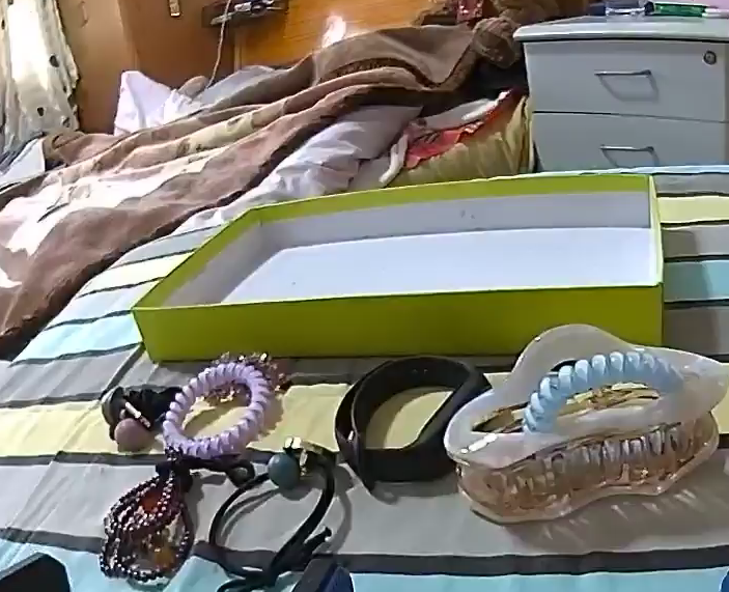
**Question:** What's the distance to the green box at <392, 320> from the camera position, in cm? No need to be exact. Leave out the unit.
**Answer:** 28

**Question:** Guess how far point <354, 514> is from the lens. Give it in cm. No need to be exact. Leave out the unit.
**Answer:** 21

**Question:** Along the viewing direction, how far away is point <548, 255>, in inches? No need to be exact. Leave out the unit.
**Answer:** 14

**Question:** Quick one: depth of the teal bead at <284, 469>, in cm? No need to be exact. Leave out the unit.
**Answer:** 23

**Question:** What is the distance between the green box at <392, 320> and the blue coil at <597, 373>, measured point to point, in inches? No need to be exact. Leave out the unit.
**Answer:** 5

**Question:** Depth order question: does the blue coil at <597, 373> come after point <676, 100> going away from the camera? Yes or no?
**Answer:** no

